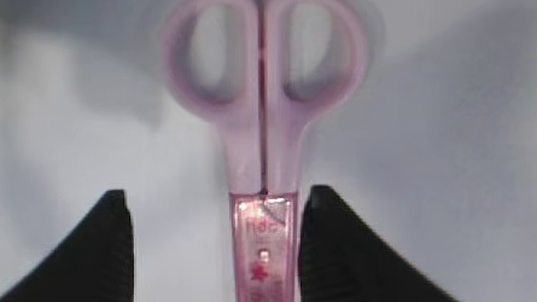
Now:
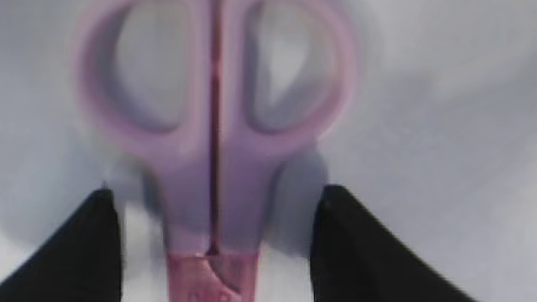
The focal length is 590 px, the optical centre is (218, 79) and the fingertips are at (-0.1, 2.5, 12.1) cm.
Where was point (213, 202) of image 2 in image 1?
[263, 153]
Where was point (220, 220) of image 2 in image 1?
[268, 167]
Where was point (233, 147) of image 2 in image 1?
[276, 112]
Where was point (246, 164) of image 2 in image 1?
[286, 125]
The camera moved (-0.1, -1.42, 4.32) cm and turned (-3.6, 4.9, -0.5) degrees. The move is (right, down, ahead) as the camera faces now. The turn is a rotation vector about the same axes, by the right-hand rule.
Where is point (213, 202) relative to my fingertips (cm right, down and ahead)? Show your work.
In image 1: (263, 153)
Lens distortion: small
Without the rotation = (263, 153) rotated by (3.6, -4.9, 0.5) degrees = (212, 116)
Disparity in y = 116 - 202 = -86 px
Pixels from centre = 116 - 79 = 37 px
Depth = (focal length * move down - pixels from centre * move ahead) / disparity = (590 * (-1.42) - 37 * 4.32) / (-86) = (-837.8 - 159.84) / (-86) = -997.64 / (-86) = 11.6 cm
Right of the camera = (x - centre x) * depth / focal length = (213 - 218) * 11.6 / 590 = -0.1 cm
Down from the camera = (y - centre y) * depth / focal length = (202 - 79) * 11.6 / 590 = 2.4 cm
Offset = (right, down, depth) - fingertips = (-0.1, 2.4, 11.6) - (-0.1, 2.5, 12.1) = (0.0, -0.1, -0.5) cm
Would closing now pinch that exact spot? yes
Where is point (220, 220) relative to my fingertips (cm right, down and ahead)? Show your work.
In image 1: (268, 167)
Lens distortion: small
Without the rotation = (268, 167) rotated by (3.6, -4.9, 0.5) degrees = (217, 129)
Disparity in y = 129 - 220 = -91 px
Pixels from centre = 129 - 79 = 50 px
Depth = (focal length * move down - pixels from centre * move ahead) / disparity = (590 * (-1.42) - 50 * 4.32) / (-91) = (-837.8 - 216) / (-91) = -1053.8 / (-91) = 11.6 cm
Right of the camera = (x - centre x) * depth / focal length = (220 - 218) * 11.6 / 590 = 0.0 cm
Down from the camera = (y - centre y) * depth / focal length = (220 - 79) * 11.6 / 590 = 2.8 cm
Offset = (right, down, depth) - fingertips = (0.0, 2.8, 11.6) - (-0.1, 2.5, 12.1) = (0.1, 0.3, -0.5) cm
Would closing now pinch that exact spot? yes
